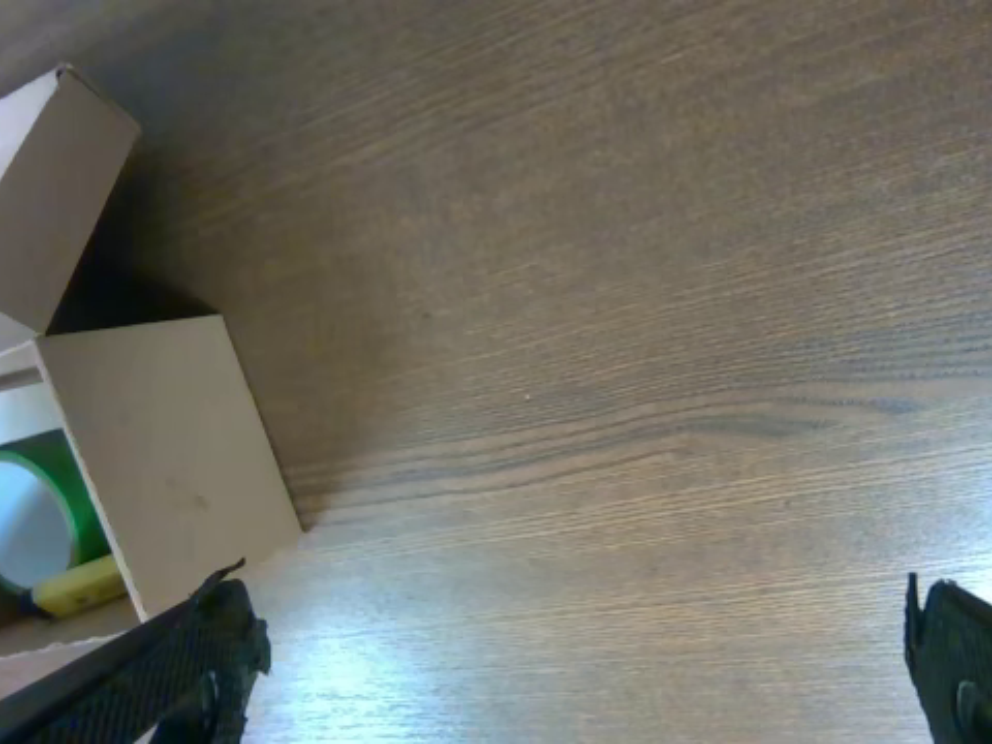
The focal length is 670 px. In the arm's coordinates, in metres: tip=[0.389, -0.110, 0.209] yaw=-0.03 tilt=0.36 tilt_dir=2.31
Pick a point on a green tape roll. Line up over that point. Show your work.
Green tape roll: pixel (32, 528)
Spot straight below the gripper: (715, 366)
Gap right in the picture ≈ -0.367 m
Gap up in the picture ≈ -0.100 m
Picture right, in the arm's axes = (cos(yaw), sin(yaw)) = (cos(-0.03), sin(-0.03)) = (1.000, -0.030)
Picture up, in the arm's axes = (-sin(yaw), cos(yaw)) = (0.030, 1.000)
Move = gap right × picture right + gap up × picture up = -0.367 × (1.000, -0.030) + (-0.100) × (0.030, 1.000) = (-0.370, -0.089) m
Target = tip + move = (0.389, -0.110) + (-0.370, -0.089) = (0.019, -0.199) m
Distance to move = √((-0.370)² + (-0.089)²) = 0.381 m
Lined up already (within 0.02 m)? 0.381 ≥ 0.02, so no
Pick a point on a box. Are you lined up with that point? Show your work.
Box: pixel (137, 385)
Spot straight below the gripper: (715, 366)
Gap right in the picture ≈ -0.261 m
Gap up in the picture ≈ -0.011 m
Picture right, in the arm's axes = (cos(yaw), sin(yaw)) = (cos(-0.03), sin(-0.03)) = (1.000, -0.030)
Picture up, in the arm's axes = (-sin(yaw), cos(yaw)) = (0.030, 1.000)
Move = gap right × picture right + gap up × picture up = -0.261 × (1.000, -0.030) + (-0.011) × (0.030, 1.000) = (-0.261, -0.003) m
Target = tip + move = (0.389, -0.110) + (-0.261, -0.003) = (0.128, -0.113) m
Distance to move = √((-0.261)² + (-0.003)²) = 0.261 m
Lined up (within 0.02 m)? 0.261 ≥ 0.02, so no
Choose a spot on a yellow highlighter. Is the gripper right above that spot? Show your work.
Yellow highlighter: pixel (87, 585)
Spot straight below the gripper: (715, 366)
Gap right in the picture ≈ -0.323 m
Gap up in the picture ≈ -0.126 m
Picture right, in the arm's axes = (cos(yaw), sin(yaw)) = (cos(-0.03), sin(-0.03)) = (1.000, -0.030)
Picture up, in the arm's axes = (-sin(yaw), cos(yaw)) = (0.030, 1.000)
Move = gap right × picture right + gap up × picture up = -0.323 × (1.000, -0.030) + (-0.126) × (0.030, 1.000) = (-0.327, -0.116) m
Target = tip + move = (0.389, -0.110) + (-0.327, -0.116) = (0.062, -0.226) m
Distance to move = √((-0.327)² + (-0.116)²) = 0.347 m
Lined up (within 0.02 m)? 0.347 ≥ 0.02, so no
